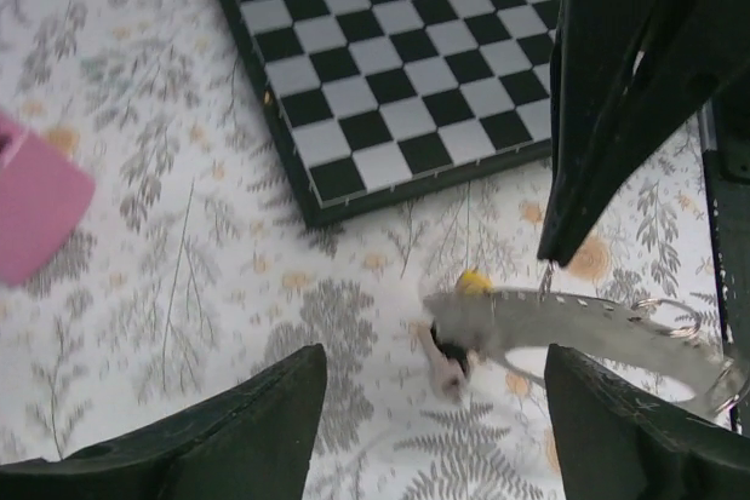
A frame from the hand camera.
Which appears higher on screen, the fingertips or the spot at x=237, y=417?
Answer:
The fingertips.
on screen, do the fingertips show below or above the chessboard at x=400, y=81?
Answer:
Below.
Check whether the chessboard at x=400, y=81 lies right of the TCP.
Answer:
No.
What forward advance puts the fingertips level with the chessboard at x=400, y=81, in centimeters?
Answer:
About 32.7 cm.
